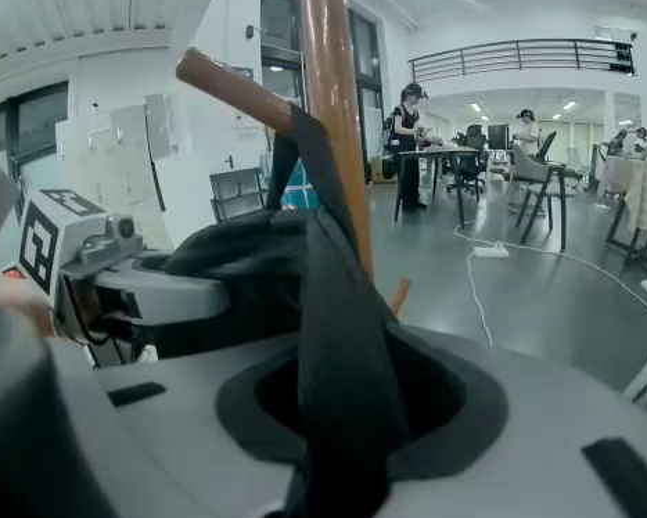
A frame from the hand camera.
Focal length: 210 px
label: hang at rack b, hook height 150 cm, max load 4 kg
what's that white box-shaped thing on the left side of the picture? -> it's a white block with black-and-white square marker patterns on its faces.
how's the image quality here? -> a bit soft, with wide-angle distortion
Distance of point (x=319, y=125) from camera < 0.05 m? Format: JSON -> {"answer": false}
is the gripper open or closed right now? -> closed on a black strap
Using depth, how far is the peg at pixel (x=233, y=86) from point (x=506, y=103)? Give it in m. Format: JSON -> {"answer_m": 6.02}
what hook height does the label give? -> the label gives a hook height of 150 cm.
distance from camera to the peg at pixel (x=233, y=86)? Give it in m. Format: JSON -> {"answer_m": 0.09}
